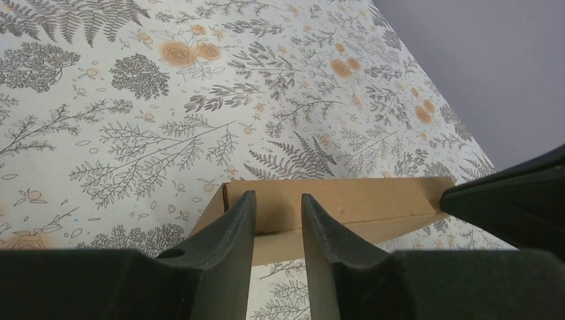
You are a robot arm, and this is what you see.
Query: Work out how far the spot at (x=422, y=221) is from the spot at (x=511, y=43).
(A) 0.286 m
(B) 0.157 m
(C) 0.521 m
Result: C
Query: Along the viewing direction, how far away is the spot at (x=422, y=221)?
(A) 0.056 m
(B) 0.218 m
(C) 0.111 m
(D) 0.029 m
Result: B
Query: Find out if the spot at (x=249, y=301) is farther than 0.11 m from the camera
(A) Yes
(B) No
Result: A
Query: How long would a straight line from the spot at (x=452, y=96) to the spot at (x=517, y=173) be?
(A) 0.300 m
(B) 0.175 m
(C) 0.103 m
(D) 0.512 m
Result: D
